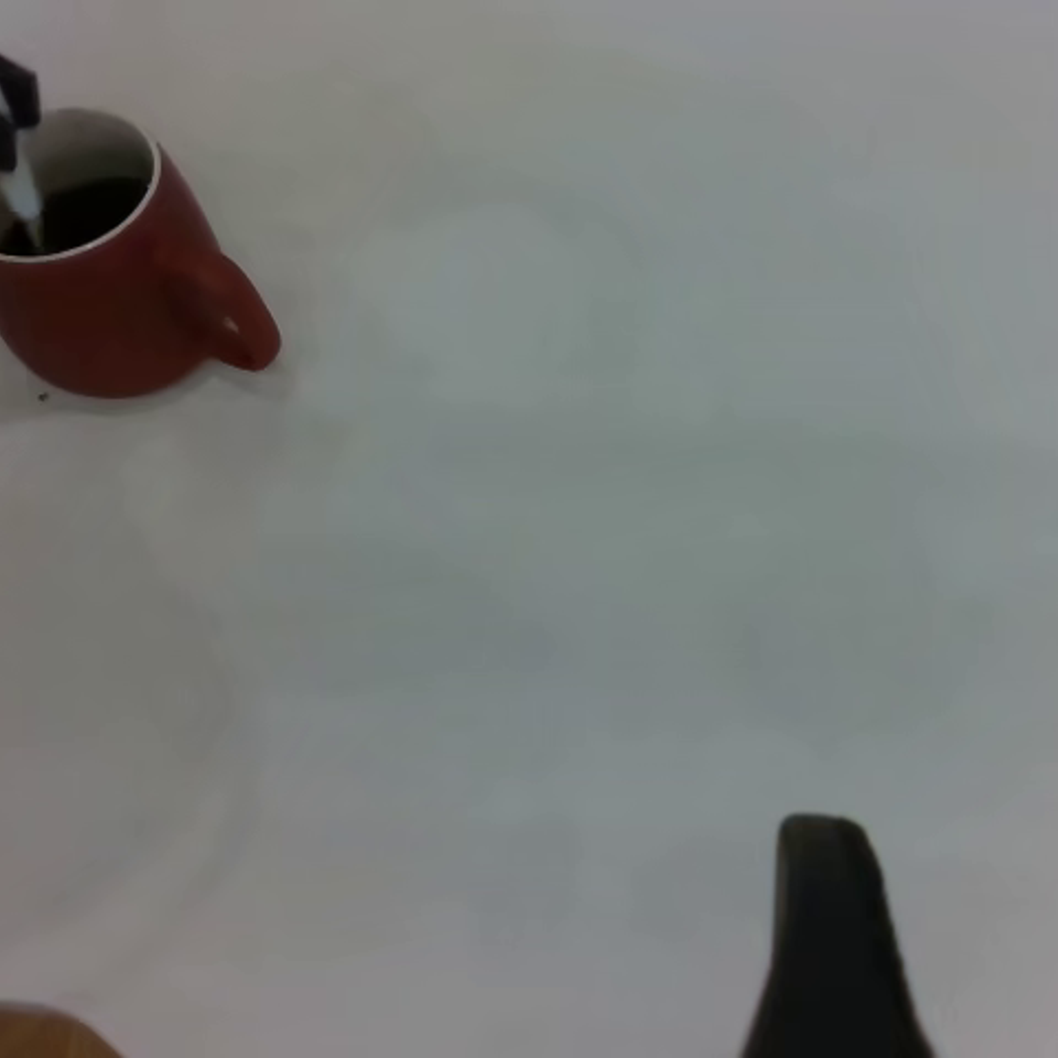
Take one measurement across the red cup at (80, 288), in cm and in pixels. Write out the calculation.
Actual size ≈ 9.5 cm
Edges: (4, 338), (202, 209)
Size in the image = √((202 − 4)² + (338 − 209)²) = 236 px
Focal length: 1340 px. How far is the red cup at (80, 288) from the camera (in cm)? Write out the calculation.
Depth = focal length × actual size ÷ size in the image = 1340 × 9.5 ÷ 236 = 53.9 cm
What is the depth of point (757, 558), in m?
0.54
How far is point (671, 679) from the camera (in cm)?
51.3
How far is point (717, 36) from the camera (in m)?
0.68
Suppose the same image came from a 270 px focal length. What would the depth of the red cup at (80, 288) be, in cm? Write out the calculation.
Depth = focal length × actual size ÷ size in the image = 270 × 9.5 ÷ 236 = 10.9 cm
